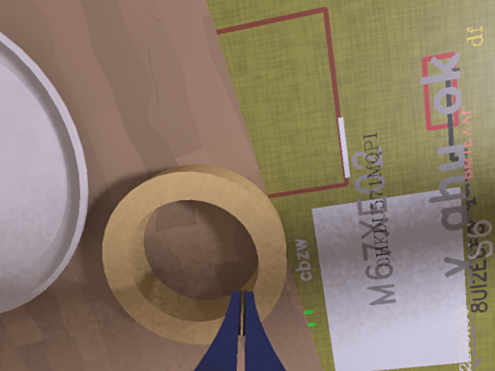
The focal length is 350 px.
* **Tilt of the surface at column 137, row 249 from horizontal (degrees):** 90°
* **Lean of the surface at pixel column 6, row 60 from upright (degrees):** 71°
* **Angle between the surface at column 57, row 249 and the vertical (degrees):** 69°
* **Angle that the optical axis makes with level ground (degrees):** 76°
